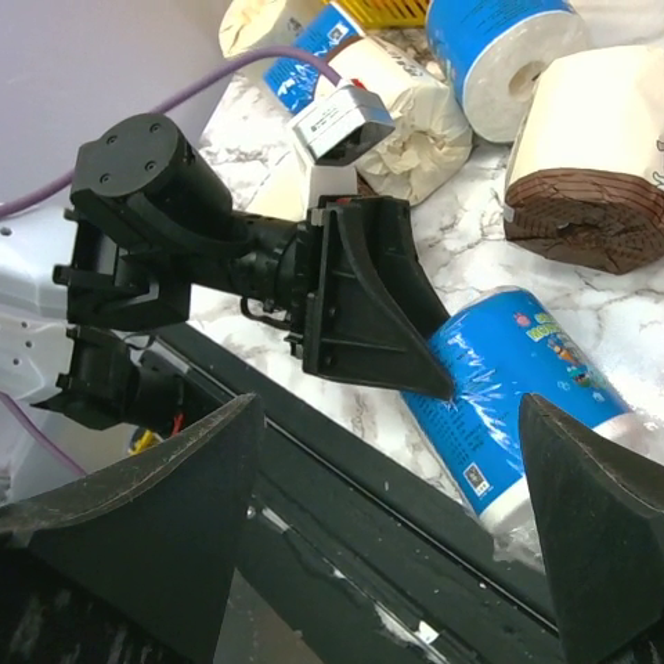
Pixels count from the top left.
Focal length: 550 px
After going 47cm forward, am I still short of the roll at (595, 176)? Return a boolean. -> False
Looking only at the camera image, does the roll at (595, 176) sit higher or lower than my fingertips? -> Higher
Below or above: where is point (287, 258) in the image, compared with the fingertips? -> Above
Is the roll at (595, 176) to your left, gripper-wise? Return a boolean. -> False
